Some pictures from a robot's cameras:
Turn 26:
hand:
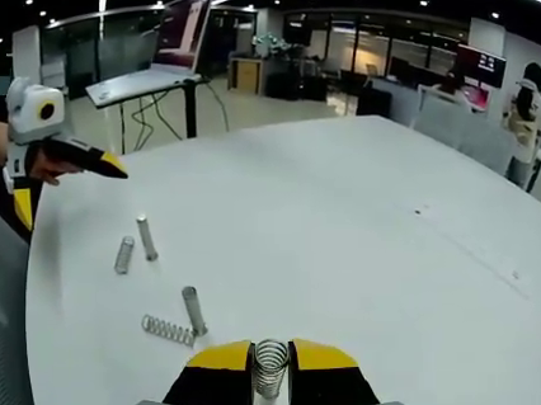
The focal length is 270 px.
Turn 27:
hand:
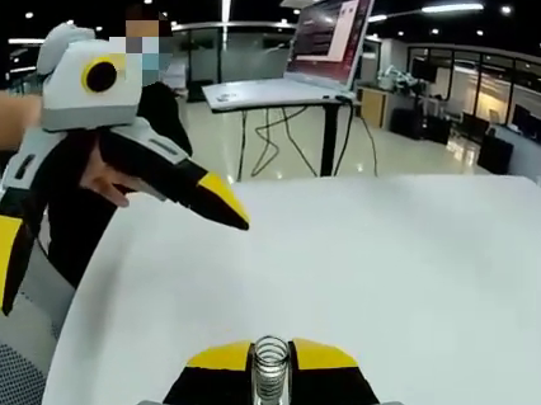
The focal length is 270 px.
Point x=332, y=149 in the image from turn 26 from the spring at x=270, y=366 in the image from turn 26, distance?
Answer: The real-world distance between point x=332, y=149 in the image from turn 26 and the spring at x=270, y=366 in the image from turn 26 is approximately 23.3 inches.
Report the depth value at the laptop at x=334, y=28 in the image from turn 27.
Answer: Looking through the camera, the laptop at x=334, y=28 in the image from turn 27 is about 19.1 inches away.
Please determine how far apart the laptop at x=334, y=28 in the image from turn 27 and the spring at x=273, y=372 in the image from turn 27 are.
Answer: The real-world distance between the laptop at x=334, y=28 in the image from turn 27 and the spring at x=273, y=372 in the image from turn 27 is approximately 24.0 inches.
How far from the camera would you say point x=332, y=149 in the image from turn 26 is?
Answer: The depth of point x=332, y=149 in the image from turn 26 is 25.2 inches.
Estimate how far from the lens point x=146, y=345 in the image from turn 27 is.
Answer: From where the picture was taken, point x=146, y=345 in the image from turn 27 is about 6.9 inches away.
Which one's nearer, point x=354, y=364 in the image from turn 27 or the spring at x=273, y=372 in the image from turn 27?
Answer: Of point x=354, y=364 in the image from turn 27 and the spring at x=273, y=372 in the image from turn 27, nearest the camera position is point x=354, y=364 in the image from turn 27.
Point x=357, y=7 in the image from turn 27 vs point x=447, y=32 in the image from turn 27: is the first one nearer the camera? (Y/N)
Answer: Y
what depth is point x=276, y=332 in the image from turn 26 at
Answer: Point x=276, y=332 in the image from turn 26 sits 8.9 inches from the camera.
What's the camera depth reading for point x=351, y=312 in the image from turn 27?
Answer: The z-distance from the camera to point x=351, y=312 in the image from turn 27 is 8.4 inches.
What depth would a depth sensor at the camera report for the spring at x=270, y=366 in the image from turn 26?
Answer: Looking through the camera, the spring at x=270, y=366 in the image from turn 26 is about 4.1 inches away.
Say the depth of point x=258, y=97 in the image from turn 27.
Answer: The camera's distance to point x=258, y=97 in the image from turn 27 comes out to 17.1 inches.
